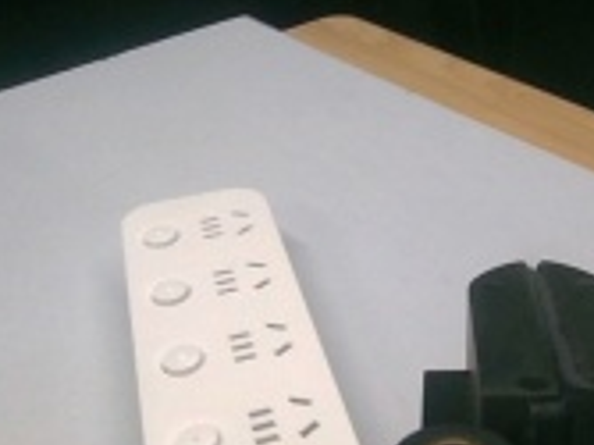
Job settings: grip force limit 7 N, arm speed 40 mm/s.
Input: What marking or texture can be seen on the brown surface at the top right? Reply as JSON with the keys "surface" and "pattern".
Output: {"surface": "brown surface at top right", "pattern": "wood grain"}
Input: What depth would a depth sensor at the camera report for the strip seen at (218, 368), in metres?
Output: 0.301
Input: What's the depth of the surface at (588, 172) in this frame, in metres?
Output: 0.451
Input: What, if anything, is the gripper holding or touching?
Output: The gripper does not appear to be holding or touching anything.
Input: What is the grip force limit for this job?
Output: The grip force limit is 7 N.
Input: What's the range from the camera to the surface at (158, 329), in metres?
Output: 0.323
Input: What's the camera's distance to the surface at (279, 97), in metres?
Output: 0.564
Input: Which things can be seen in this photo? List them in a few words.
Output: power strip, grey surface, wooden edge, black gripper
